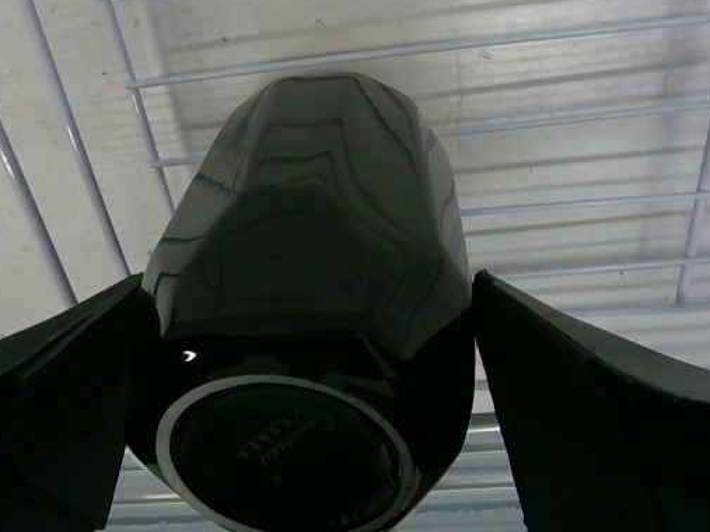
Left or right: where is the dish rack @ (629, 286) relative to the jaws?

right

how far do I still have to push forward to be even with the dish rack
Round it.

4 centimeters

